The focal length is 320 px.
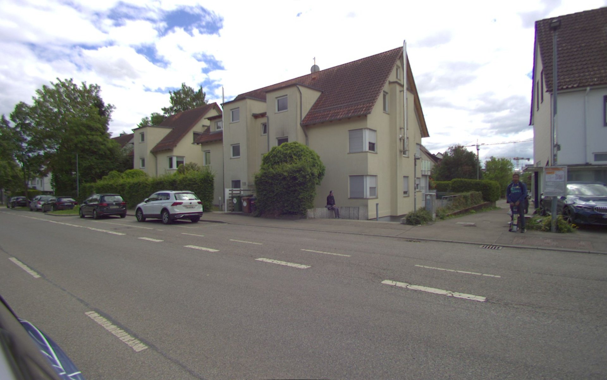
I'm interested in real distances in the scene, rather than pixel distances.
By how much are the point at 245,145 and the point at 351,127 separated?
875cm

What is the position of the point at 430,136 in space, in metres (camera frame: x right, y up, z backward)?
(11.30, 4.37, -27.14)

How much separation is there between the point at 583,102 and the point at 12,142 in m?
49.4

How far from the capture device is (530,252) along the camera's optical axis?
7.45 meters

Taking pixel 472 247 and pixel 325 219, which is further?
pixel 325 219

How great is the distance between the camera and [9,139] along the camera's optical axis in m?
34.7

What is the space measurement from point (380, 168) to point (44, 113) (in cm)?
4092

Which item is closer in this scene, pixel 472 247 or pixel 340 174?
pixel 472 247

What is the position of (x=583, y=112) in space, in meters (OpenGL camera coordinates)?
(13.96, 3.62, -15.45)

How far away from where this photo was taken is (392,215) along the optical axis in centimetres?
2158

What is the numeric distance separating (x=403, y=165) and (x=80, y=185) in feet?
121

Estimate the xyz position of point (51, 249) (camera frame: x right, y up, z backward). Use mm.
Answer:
(-6945, -1645, -8855)

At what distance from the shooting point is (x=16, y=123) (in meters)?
36.6

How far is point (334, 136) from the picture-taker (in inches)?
804

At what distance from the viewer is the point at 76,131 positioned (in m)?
37.1

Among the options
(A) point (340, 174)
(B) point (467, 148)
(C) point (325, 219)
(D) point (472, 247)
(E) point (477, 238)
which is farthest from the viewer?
(B) point (467, 148)

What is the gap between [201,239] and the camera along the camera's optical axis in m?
10.4

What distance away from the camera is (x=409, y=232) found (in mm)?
10768

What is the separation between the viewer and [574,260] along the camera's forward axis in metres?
6.62

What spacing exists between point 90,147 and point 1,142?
7.88 metres

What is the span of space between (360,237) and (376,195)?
10.3m

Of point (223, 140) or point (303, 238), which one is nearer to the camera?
point (303, 238)

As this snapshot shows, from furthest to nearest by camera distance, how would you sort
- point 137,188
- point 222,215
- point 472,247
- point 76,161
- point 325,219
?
point 76,161, point 137,188, point 222,215, point 325,219, point 472,247
